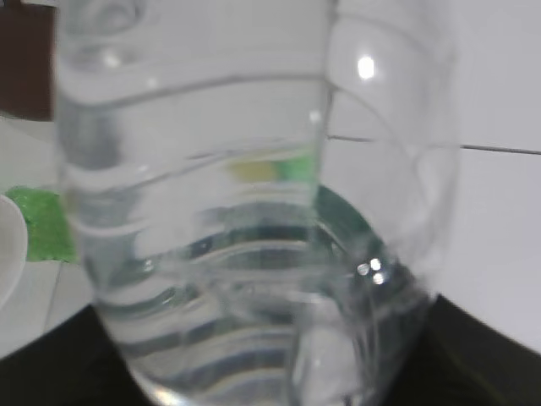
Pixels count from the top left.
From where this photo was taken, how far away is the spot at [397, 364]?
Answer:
0.081 metres
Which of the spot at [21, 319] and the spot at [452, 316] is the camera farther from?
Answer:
the spot at [21, 319]
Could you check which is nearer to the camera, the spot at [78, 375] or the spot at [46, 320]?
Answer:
the spot at [78, 375]
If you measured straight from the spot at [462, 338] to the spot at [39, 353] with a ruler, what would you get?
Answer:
0.072 metres
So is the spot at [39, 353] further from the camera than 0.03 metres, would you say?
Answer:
yep
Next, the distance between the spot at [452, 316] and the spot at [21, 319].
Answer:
0.357 metres
